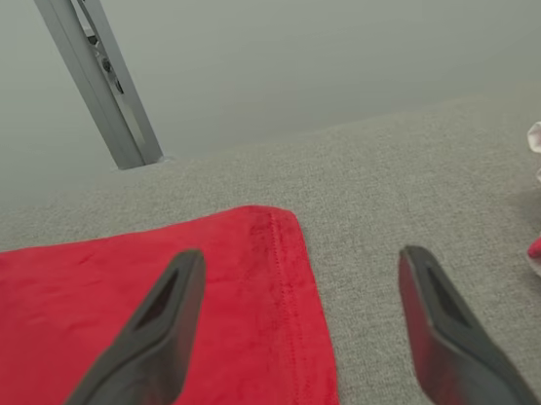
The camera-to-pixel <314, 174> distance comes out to 13 in.
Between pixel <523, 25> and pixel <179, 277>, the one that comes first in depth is pixel <179, 277>.
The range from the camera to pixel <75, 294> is 10 in.
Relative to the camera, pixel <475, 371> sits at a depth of 3 in.
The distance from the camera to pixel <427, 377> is 3 in.
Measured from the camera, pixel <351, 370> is 7 in away.
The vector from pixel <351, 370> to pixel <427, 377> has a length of 4 in.
